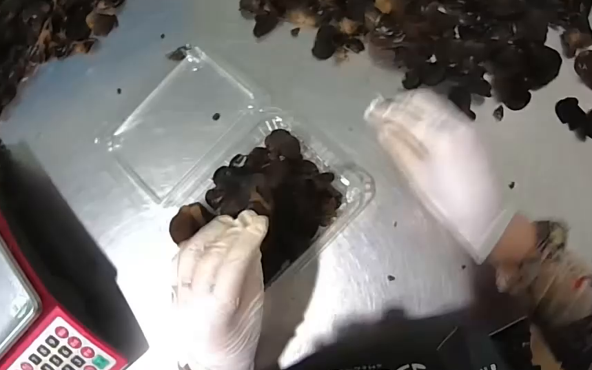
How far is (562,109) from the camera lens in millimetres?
410

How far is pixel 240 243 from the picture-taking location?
29.1 centimetres

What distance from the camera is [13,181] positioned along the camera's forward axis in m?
0.46

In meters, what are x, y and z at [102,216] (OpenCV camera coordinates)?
(-0.216, 0.038, 0.441)

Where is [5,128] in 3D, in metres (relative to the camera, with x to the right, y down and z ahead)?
(-0.391, -0.074, 0.471)

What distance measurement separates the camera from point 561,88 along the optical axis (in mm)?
410

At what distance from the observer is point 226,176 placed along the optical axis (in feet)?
1.32

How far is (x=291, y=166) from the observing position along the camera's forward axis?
0.41 meters

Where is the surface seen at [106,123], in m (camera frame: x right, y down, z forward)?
(-0.220, -0.072, 0.454)

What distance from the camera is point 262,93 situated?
440 millimetres

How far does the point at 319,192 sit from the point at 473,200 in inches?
5.73

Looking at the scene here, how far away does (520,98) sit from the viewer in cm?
41.0

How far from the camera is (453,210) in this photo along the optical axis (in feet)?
1.02
